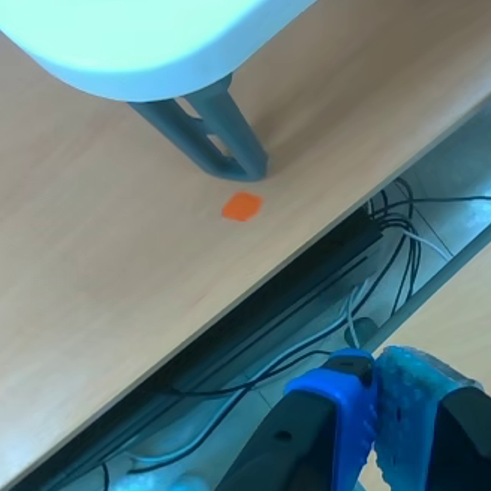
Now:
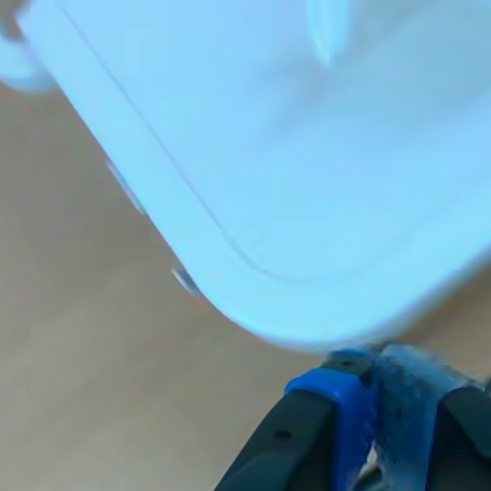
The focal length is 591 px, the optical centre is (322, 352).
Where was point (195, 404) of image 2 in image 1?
[62, 233]
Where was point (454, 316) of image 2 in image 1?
[336, 128]
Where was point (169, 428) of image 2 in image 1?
[36, 260]
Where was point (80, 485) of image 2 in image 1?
out of view
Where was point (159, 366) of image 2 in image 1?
[19, 192]
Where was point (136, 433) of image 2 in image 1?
[0, 267]
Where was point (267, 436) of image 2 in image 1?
on the gripper
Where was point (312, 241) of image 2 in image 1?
out of view
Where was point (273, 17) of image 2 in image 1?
out of view
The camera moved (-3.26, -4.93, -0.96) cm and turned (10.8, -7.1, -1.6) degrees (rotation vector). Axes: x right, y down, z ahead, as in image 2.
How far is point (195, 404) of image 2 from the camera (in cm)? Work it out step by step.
Same point in image 1: (62, 233)
Lens distortion: small
Without the rotation = (62, 233) rotated by (-10.8, 7.1, 1.6) degrees = (151, 343)
Shift in y = 343 - 404 = -61 px
Pixels from centre = 343 - 352 = -9 px
Depth = (focal length · move down - pixels from centre · move ahead) / shift = (591 · (-4.93) - (-9) · (-0.96)) / (-61) = (-2913.63 - 8.64) / (-61) = -2922.27 / (-61) = 47.9 cm
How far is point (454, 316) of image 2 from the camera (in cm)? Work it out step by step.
Same point in image 1: (336, 128)
Lens distortion: small
Without the rotation = (336, 128) rotated by (-10.8, 7.1, 1.6) degrees = (412, 248)
Shift in y = 248 - 316 = -68 px
Pixels from centre = 248 - 352 = -104 px
Depth = (focal length · move down - pixels from centre · move ahead) / shift = (591 · (-4.93) - (-104) · (-0.96)) / (-68) = (-2913.63 - 99.84) / (-68) = -3013.47 / (-68) = 44.3 cm
